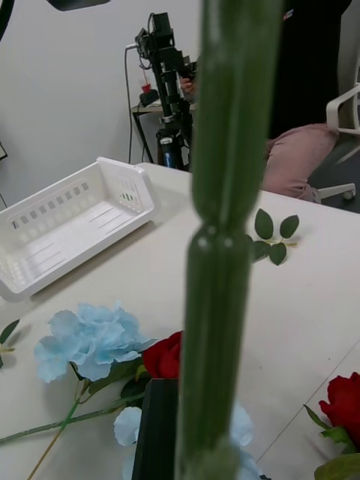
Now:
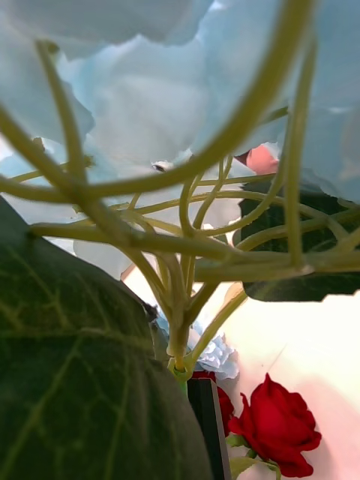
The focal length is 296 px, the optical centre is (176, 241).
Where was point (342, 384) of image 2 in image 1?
out of view
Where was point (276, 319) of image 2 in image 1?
[341, 312]
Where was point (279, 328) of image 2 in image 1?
[347, 322]
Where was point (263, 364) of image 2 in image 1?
[330, 357]
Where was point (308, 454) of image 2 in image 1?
out of view
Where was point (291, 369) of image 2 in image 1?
out of view
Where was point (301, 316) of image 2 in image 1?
out of view
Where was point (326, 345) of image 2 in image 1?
out of view
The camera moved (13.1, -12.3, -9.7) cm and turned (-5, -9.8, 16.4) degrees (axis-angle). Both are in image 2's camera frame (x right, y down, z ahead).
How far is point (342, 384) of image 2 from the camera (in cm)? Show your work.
Same point in image 1: out of view, so can't triangulate
Estimated depth ~ 32.1 cm
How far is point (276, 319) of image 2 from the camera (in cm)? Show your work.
Same point in image 1: (341, 312)
Lens distortion: small
Without the rotation = (341, 312) rotated by (5, 9.8, -16.4) degrees = (424, 230)
Disparity in x = 424 - 276 = 148 px
Pixels from centre = 424 - 176 = 248 px
Depth = (focal length * move right - pixels from centre * move ahead) / disparity = (296 * 13.1 - 248 * (-9.7)) / 148 = (3877.6 - (-2405.6)) / 148 = 6283.2 / 148 = 42.5 cm
